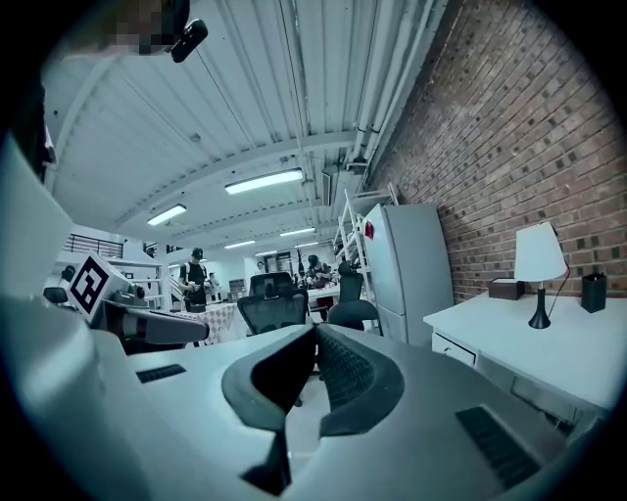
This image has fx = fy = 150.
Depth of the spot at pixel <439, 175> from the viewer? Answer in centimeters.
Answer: 94.4
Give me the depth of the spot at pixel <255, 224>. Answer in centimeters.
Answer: 374.8
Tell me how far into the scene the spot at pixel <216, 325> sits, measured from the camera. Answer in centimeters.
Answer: 159.1
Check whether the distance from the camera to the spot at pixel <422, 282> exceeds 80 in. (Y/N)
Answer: N
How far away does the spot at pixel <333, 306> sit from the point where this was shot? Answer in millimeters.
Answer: 1248
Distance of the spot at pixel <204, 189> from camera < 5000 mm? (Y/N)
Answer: Y
